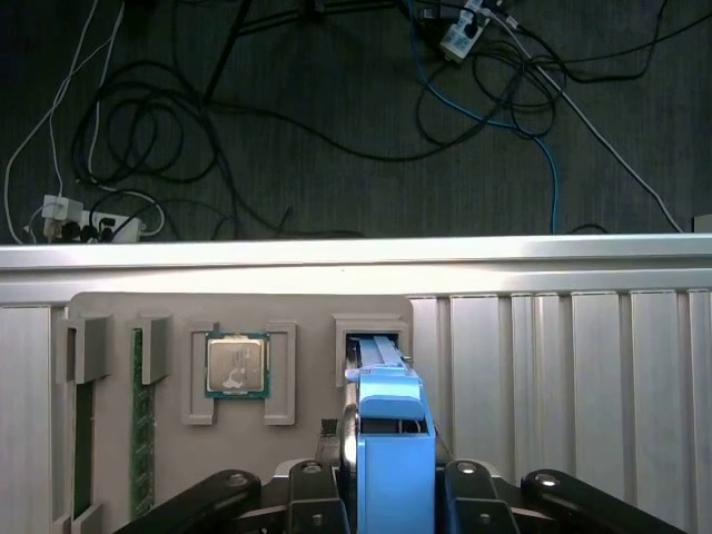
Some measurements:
how far away is pixel (511, 221) from the camera in this shot
Answer in centimetres. Roughly is fine. Say it as you would aloud. One hundred eight centimetres.
I need to know which is nearer the camera, pixel (464, 501) or pixel (678, 35). Pixel (464, 501).
Would you say pixel (168, 147) lies more than 200 centimetres from where the camera is? (yes/no) No.
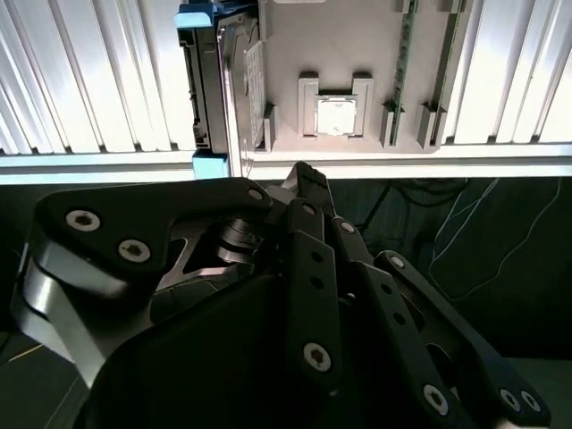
how far away is pixel (120, 107) from the camera in this shot
Answer in centimetres. Roughly is fine. Say it as you would aloud. Thirty-four centimetres.
I need to know which is nearer the camera, pixel (203, 144) or pixel (358, 241). Pixel (358, 241).
Would you say pixel (523, 148) lies more than 90 centimetres from where the camera is? (yes/no) No.
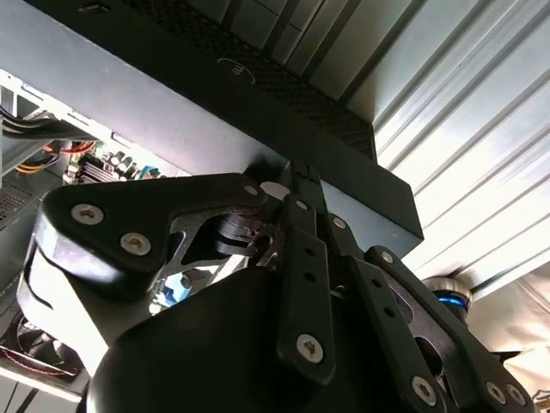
how far away is pixel (45, 276) from the camera in this shot
Answer in centimetres. Roughly is fine. Say it as you would aloud. Seven centimetres.
I need to know which is nearer the camera, pixel (273, 40) or pixel (221, 92). Pixel (221, 92).
Would you say pixel (504, 312) lies more than 100 centimetres from where the camera is? (yes/no) No.
